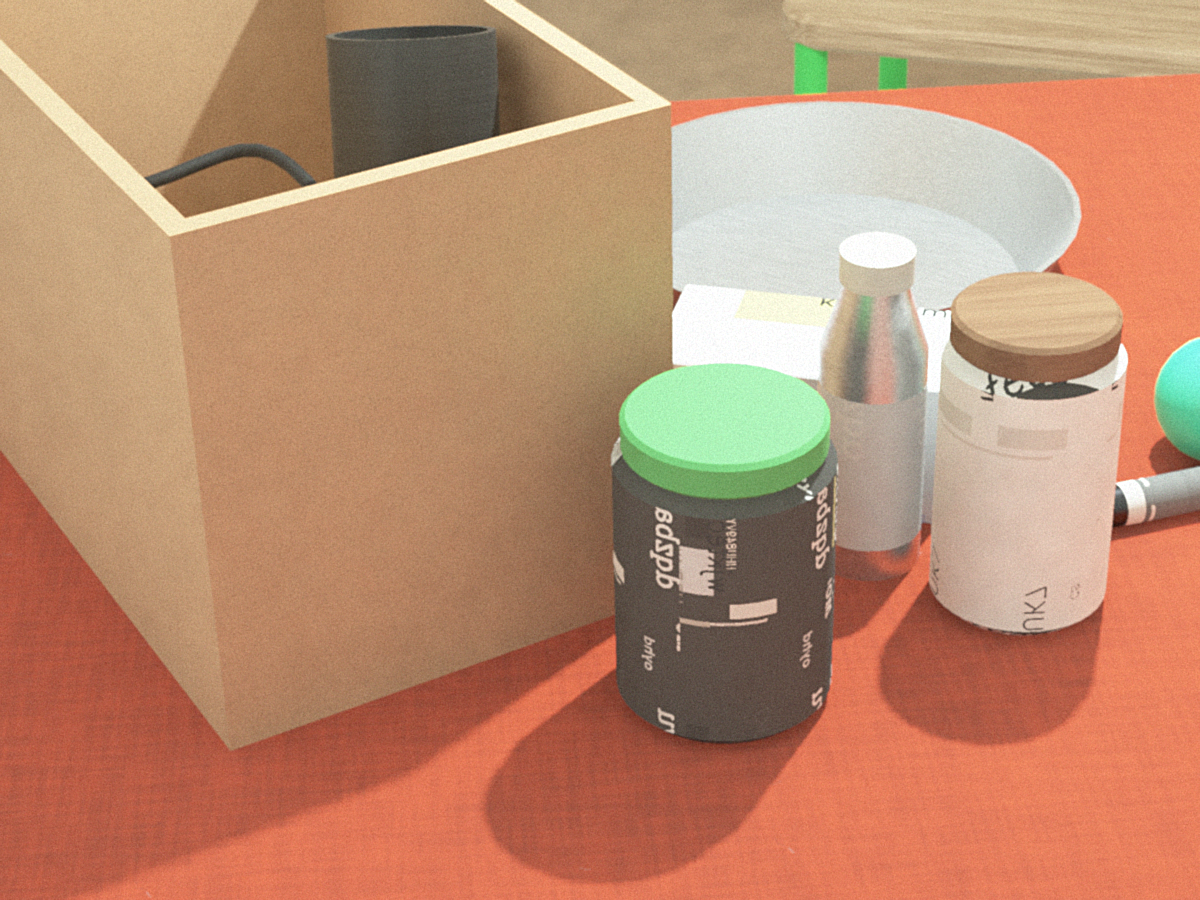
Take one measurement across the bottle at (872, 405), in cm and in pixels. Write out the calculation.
True size ≈ 14.8 cm
Edge pixels: (865, 580), (879, 233)
Apparent size = √((879 - 865)² + (580 - 233)²) = 347 px
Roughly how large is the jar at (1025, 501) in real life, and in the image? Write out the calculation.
True size ≈ 14.4 cm
Edge pixels: (1019, 634), (1038, 272)
Apparent size = √((1038 - 1019)² + (634 - 272)²) = 362 px
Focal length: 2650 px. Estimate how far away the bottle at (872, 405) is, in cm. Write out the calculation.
Depth = focal length · true size / apparent size = 2650 · 14.8 / 347 = 113.0 cm
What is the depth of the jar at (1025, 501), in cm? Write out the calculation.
Depth = focal length · true size / apparent size = 2650 · 14.4 / 362 = 105.4 cm
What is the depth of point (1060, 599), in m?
1.054
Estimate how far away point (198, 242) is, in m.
0.907
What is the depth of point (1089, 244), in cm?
136.0
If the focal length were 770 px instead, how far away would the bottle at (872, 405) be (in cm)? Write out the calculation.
Depth = focal length · true size / apparent size = 770 · 14.8 / 347 = 32.8 cm
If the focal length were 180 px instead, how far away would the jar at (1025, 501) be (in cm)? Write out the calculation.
Depth = focal length · true size / apparent size = 180 · 14.4 / 362 = 7.2 cm
